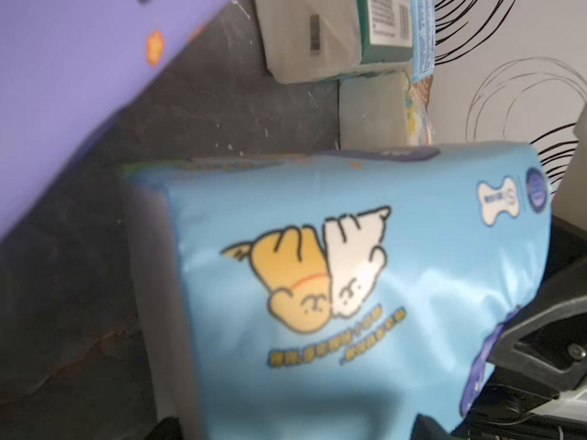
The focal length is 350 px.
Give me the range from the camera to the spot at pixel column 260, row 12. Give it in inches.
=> About 7.4 inches.
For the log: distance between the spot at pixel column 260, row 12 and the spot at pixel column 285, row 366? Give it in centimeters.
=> The distance is about 17.2 centimeters.
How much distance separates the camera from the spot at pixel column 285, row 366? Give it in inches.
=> Roughly 3.0 inches from the viewpoint.
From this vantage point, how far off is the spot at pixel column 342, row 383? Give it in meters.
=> The camera is 0.084 meters from the spot at pixel column 342, row 383.
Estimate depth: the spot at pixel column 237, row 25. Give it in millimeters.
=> About 179 millimeters from the camera.
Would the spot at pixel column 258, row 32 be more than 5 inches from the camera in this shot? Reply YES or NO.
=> YES
